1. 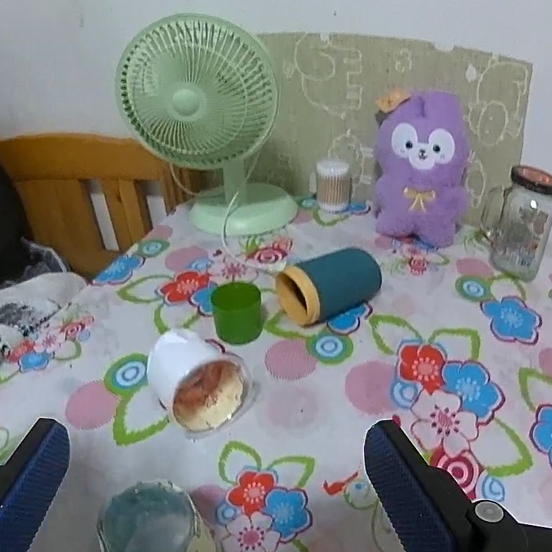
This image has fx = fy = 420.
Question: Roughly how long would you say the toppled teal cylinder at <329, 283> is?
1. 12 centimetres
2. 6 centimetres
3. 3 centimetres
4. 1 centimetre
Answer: 1

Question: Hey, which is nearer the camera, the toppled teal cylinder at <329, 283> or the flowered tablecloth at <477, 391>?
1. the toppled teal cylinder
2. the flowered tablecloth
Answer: 2

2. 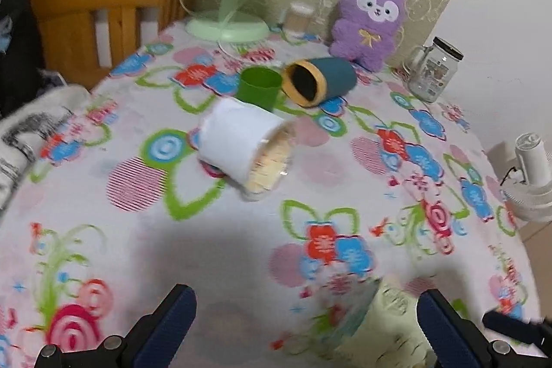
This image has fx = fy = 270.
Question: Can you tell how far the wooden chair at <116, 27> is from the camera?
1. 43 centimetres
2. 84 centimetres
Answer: 1

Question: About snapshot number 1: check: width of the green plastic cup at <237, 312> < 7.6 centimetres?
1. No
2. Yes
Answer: 2

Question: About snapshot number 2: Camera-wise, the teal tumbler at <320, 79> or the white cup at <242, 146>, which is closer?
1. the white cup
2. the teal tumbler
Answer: 1

